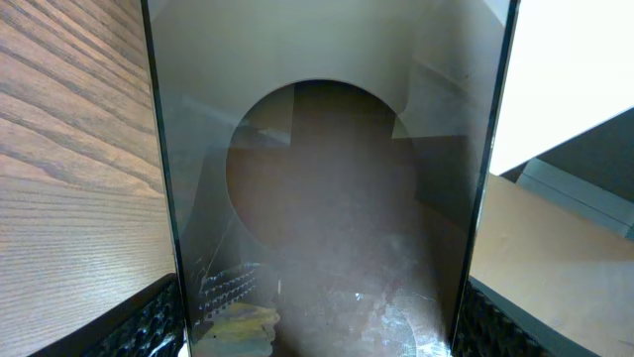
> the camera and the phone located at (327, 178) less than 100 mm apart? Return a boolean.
true
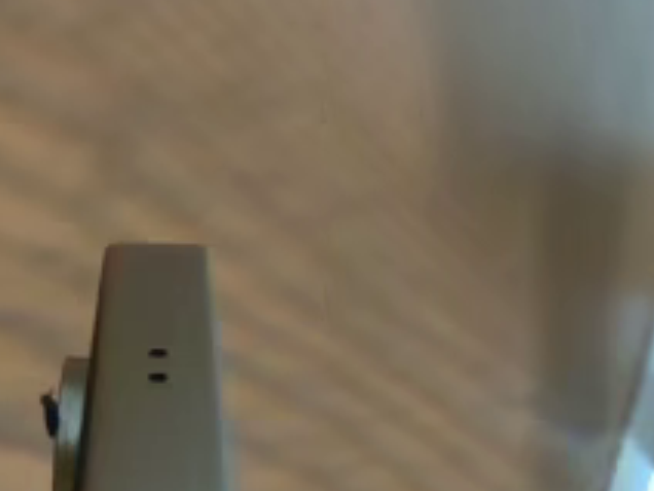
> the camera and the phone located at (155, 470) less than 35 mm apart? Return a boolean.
false
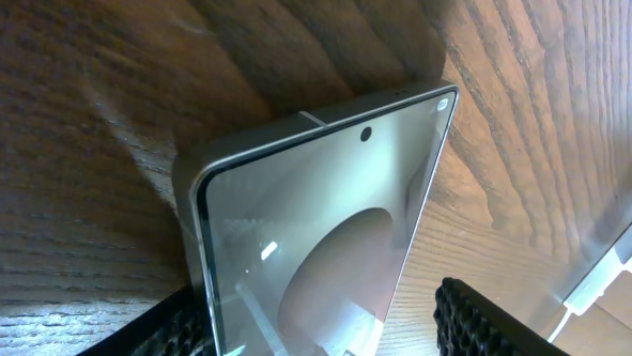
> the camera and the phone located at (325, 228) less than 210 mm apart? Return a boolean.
true
